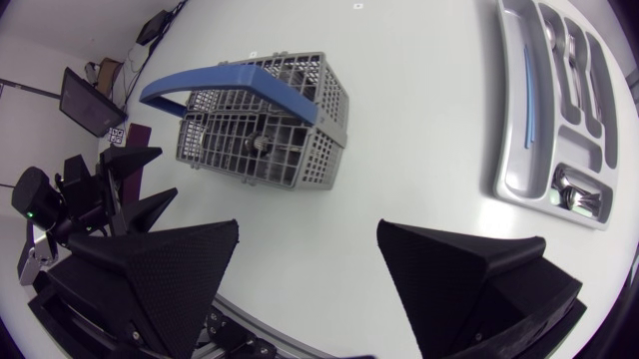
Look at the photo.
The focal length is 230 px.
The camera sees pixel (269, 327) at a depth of 33cm.
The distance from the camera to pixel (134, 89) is 74cm.
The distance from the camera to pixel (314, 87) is 22cm.
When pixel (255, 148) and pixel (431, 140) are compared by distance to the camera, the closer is pixel (255, 148).
